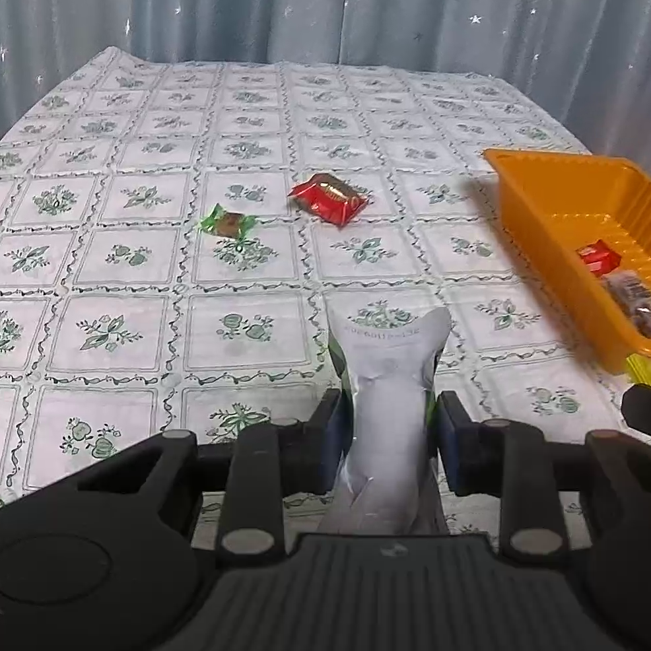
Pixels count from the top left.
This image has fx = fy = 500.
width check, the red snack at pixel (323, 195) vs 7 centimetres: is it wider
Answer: no
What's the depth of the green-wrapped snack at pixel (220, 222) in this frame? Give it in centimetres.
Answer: 40.6 centimetres
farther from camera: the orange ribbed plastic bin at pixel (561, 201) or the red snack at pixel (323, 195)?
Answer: the orange ribbed plastic bin
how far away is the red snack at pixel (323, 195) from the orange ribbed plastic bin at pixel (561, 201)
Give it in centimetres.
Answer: 26.4 centimetres
